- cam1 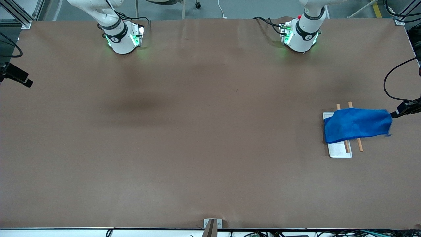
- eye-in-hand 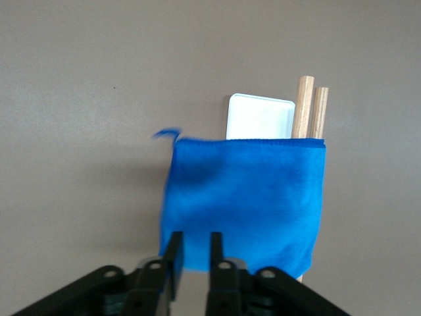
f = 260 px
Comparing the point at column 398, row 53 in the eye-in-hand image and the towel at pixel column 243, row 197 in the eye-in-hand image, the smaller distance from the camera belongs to the towel at pixel column 243, row 197 in the eye-in-hand image.
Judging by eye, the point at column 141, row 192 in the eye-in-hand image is 34.8cm from the camera.
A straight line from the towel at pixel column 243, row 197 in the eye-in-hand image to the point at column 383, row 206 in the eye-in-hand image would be 41.7cm long.
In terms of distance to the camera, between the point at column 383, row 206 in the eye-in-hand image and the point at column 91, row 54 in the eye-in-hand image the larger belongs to the point at column 383, row 206 in the eye-in-hand image.
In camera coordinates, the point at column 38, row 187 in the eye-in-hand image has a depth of 31.4cm.
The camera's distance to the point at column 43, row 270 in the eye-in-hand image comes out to 32.2cm.
